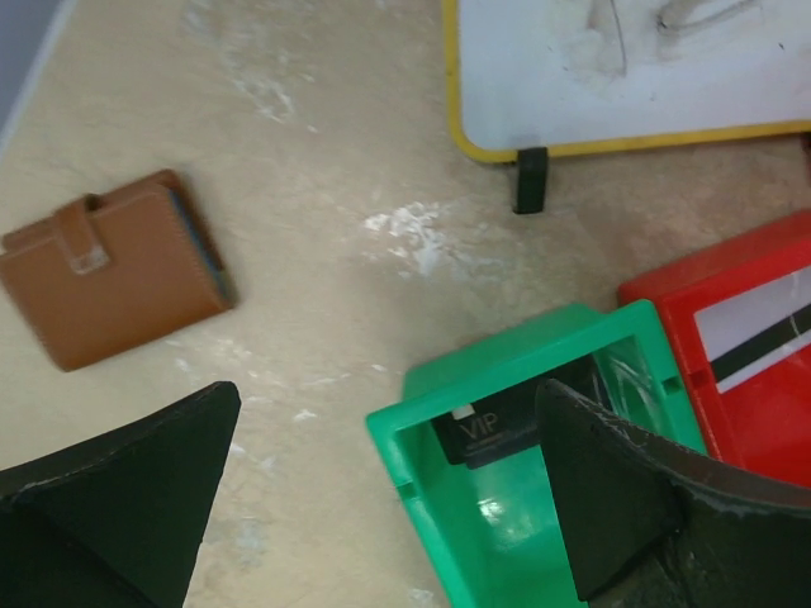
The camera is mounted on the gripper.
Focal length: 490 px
Along the horizontal axis of the image, is the whiteboard at (x=555, y=72) left or right of the card holder at (x=122, y=269)? Answer: right
Along the horizontal axis of the image, is the green bin at (x=485, y=519) left or right of the card holder at (x=122, y=269)? Answer: right
If we drive the gripper forward 1.8 inches, do the fingertips go past the point where they'd be even with the green bin at (x=485, y=519)? Answer: yes
If you start at the green bin at (x=485, y=519) and move toward the whiteboard at (x=555, y=72) in the picture, do you go down or up? Answer: up
Relative to where the whiteboard at (x=555, y=72) is in the frame, is the card holder at (x=122, y=269) up or down? Answer: down
